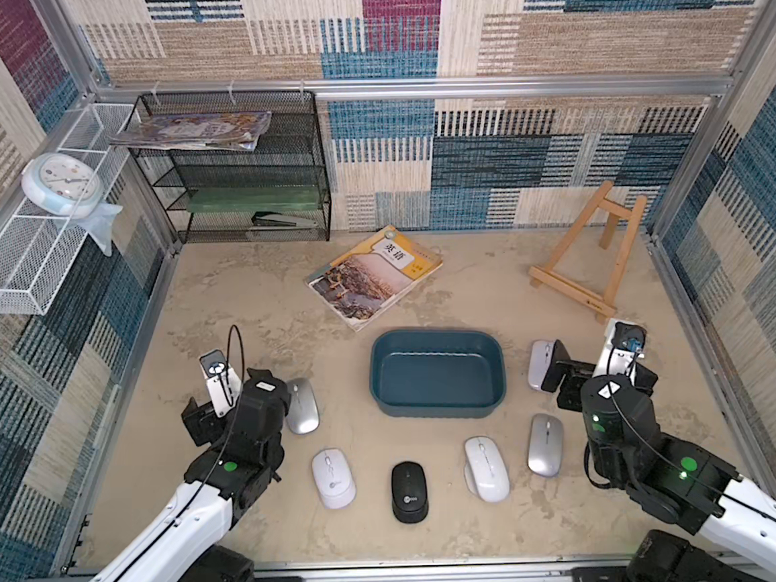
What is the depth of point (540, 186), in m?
1.18
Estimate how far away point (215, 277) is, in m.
1.15
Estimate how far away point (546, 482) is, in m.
0.86
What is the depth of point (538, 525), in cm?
82.4
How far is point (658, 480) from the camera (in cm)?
53.6
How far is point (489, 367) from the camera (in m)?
0.98
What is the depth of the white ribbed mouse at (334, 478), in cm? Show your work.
Edge pixels: (325, 448), (343, 508)
Real span: about 10.0 cm
Span in the image = sqrt((343 - 325)^2 + (508 - 448)^2) = 63 px
Focal length: about 510 px
Distance from the camera = focal length * real span / span in the image = 510 * 10.0 / 63 = 81.0 cm
